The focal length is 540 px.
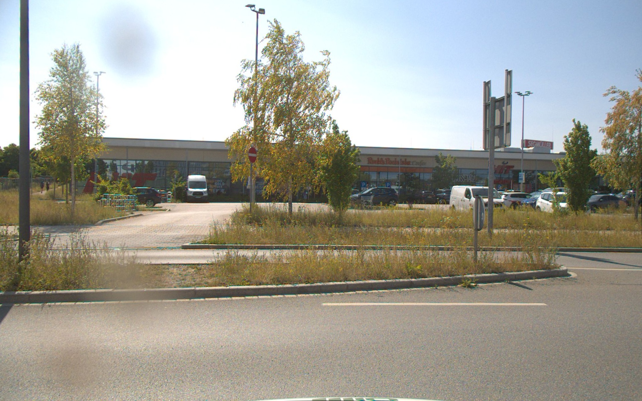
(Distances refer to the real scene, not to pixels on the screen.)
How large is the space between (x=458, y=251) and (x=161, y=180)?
6013cm

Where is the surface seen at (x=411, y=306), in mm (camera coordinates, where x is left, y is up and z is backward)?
(-1068, -1300, -6755)

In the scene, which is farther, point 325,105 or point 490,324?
point 325,105

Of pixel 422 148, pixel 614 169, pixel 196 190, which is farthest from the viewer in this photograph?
pixel 422 148

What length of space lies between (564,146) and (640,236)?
14.2m

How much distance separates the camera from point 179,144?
6073cm

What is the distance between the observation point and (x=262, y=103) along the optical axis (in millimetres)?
22265

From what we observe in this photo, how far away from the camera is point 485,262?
951cm

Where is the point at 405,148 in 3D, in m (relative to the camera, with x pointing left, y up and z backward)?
(-9.79, 5.75, -66.89)

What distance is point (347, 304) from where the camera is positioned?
692 cm

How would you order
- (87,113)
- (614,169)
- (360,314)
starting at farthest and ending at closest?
(614,169) → (87,113) → (360,314)

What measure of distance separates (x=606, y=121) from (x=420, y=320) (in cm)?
2049

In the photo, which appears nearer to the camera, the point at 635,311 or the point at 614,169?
the point at 635,311

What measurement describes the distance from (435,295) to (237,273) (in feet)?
9.81

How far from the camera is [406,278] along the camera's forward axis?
8.35 meters

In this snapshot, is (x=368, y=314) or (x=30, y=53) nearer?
(x=368, y=314)

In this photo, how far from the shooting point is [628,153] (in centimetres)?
2260

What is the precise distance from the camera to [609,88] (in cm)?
2464

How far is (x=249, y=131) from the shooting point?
21703 mm

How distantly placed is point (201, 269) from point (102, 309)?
2448mm

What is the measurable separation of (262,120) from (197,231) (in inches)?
267

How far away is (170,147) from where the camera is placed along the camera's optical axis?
200 ft

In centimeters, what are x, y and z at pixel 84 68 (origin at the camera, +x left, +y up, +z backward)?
(974, 495, -2179)
